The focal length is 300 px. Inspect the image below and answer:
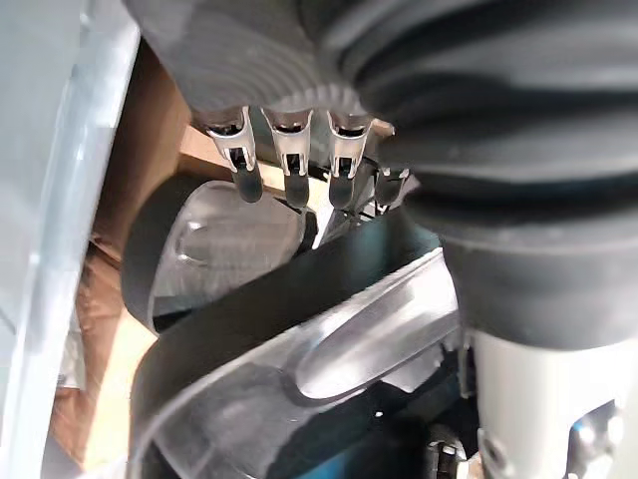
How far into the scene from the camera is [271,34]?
6.6 cm

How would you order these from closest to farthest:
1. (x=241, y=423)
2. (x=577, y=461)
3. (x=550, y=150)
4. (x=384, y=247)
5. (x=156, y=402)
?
(x=550, y=150), (x=577, y=461), (x=156, y=402), (x=384, y=247), (x=241, y=423)

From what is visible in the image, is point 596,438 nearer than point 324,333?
Yes

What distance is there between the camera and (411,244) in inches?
4.36

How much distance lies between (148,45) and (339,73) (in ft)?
0.72

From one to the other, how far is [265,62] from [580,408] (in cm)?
10.6

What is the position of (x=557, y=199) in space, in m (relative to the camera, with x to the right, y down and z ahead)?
(0.039, -0.009, 0.051)

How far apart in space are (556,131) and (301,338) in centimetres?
12.5

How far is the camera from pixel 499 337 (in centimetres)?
6.3

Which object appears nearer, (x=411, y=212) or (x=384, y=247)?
(x=411, y=212)

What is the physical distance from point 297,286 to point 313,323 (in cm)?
1.3

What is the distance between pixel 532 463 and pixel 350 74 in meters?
0.10

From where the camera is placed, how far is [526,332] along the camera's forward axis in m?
0.06

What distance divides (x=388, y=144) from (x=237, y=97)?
2.22 inches

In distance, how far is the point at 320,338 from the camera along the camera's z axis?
0.15 meters

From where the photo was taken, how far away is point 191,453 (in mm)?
143

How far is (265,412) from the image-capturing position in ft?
0.58

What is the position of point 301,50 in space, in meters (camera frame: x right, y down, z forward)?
(-0.006, -0.045, 0.068)

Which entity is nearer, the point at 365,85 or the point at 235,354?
the point at 365,85

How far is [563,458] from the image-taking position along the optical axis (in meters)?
0.07

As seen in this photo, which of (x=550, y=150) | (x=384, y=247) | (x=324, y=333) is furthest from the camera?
(x=324, y=333)

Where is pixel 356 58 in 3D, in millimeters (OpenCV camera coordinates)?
(6, -39, 61)

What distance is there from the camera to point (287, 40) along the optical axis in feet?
0.22
